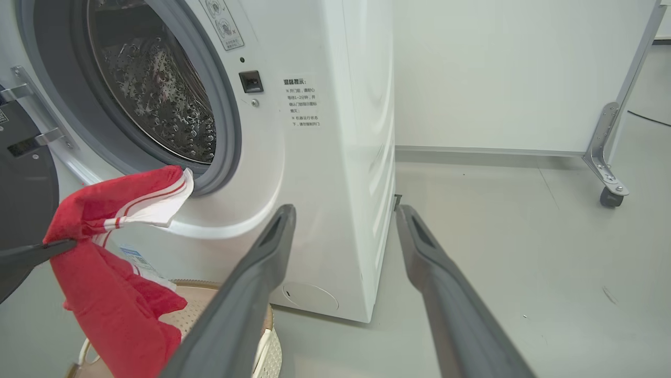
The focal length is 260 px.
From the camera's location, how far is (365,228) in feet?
1.299

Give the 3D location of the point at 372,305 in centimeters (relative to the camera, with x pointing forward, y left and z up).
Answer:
(50.5, -8.4, -19.4)

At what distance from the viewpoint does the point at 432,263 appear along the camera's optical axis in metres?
0.080

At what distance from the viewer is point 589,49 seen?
23.59 inches

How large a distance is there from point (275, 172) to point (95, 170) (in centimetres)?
37.0

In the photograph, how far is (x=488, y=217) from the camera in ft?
2.282

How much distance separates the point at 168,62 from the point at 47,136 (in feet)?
0.704

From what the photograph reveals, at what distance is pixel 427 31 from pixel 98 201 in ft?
2.694

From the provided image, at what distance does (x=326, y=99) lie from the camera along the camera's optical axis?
0.769 feet

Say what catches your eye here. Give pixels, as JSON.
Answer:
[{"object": "washing machine door", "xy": [21, 178]}]

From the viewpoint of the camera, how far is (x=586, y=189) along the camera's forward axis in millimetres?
718

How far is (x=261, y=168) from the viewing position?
0.330 m

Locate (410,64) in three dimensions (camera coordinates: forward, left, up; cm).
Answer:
(75.2, -23.8, 42.7)

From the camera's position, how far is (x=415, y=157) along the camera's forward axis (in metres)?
1.019

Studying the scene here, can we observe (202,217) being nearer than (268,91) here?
No

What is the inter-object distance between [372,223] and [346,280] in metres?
0.109

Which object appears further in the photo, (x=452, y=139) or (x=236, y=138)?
(x=452, y=139)
